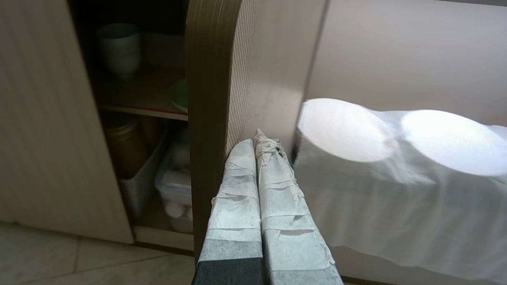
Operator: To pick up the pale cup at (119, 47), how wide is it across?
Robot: 10.3 centimeters
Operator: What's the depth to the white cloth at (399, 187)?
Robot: 63.5 centimeters
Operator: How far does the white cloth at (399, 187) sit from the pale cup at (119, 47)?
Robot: 76.3 centimeters
